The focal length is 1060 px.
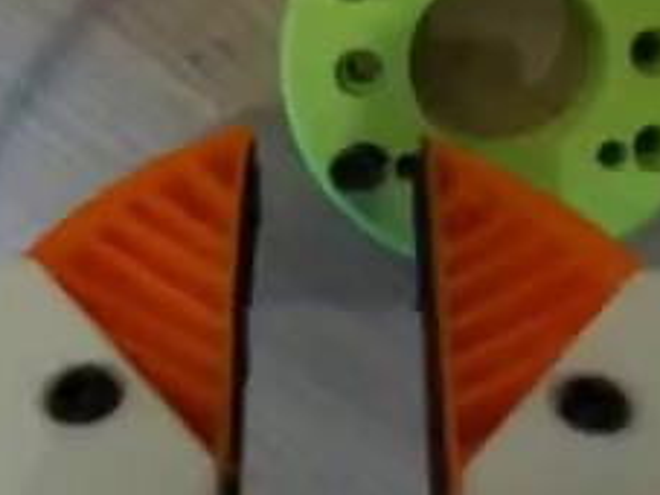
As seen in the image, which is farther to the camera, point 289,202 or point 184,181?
point 289,202

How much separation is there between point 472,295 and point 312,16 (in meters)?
0.07

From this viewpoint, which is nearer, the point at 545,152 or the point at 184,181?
the point at 184,181

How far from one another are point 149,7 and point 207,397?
0.11m

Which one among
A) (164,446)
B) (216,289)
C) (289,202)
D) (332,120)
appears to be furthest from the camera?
(289,202)

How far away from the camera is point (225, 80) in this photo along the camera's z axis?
0.23 metres

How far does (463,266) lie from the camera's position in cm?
17.2

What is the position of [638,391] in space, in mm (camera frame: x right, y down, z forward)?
(42, 20, 151)

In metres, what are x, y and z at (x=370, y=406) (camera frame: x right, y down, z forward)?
(0.009, 0.036, 0.249)

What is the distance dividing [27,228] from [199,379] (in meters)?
0.11

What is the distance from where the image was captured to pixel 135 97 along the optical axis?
232mm

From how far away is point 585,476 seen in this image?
13.5 cm

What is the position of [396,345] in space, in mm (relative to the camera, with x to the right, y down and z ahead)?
(15, 22, 244)

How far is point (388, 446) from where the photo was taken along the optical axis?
25.2 centimetres

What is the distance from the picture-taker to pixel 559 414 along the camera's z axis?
146mm

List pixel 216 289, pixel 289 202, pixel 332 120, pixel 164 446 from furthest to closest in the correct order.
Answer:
1. pixel 289 202
2. pixel 332 120
3. pixel 216 289
4. pixel 164 446

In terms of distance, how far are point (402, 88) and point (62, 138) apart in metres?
0.08

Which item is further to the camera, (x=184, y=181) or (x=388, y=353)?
(x=388, y=353)

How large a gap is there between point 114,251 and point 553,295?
6.9 centimetres

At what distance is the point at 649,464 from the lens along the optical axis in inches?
5.41

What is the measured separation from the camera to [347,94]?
21.0 centimetres

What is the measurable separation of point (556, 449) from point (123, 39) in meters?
0.14

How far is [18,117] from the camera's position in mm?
234
